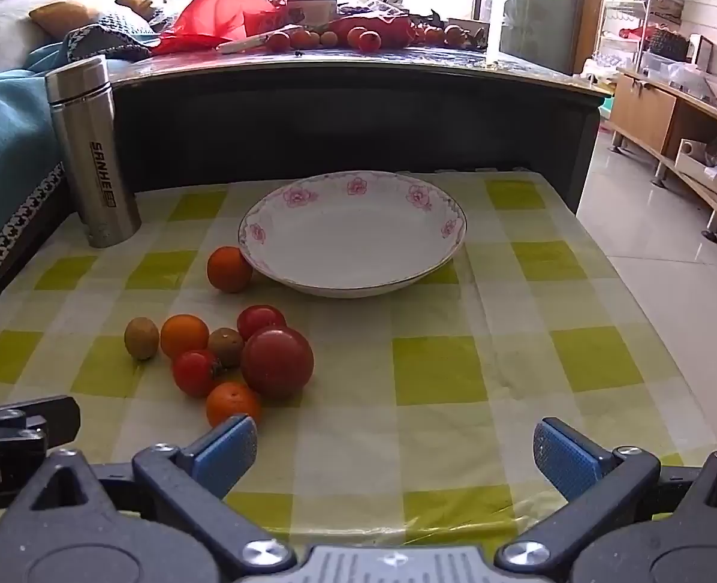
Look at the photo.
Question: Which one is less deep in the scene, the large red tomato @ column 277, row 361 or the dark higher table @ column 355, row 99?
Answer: the large red tomato

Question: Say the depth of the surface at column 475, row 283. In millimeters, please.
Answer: ~343mm

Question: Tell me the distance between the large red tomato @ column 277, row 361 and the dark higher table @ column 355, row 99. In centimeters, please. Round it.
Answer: ~31cm

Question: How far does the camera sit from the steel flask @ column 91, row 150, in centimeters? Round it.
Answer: ~35cm

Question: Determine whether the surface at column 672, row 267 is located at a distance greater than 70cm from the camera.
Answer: yep

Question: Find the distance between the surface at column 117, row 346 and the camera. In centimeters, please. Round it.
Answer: ~30cm

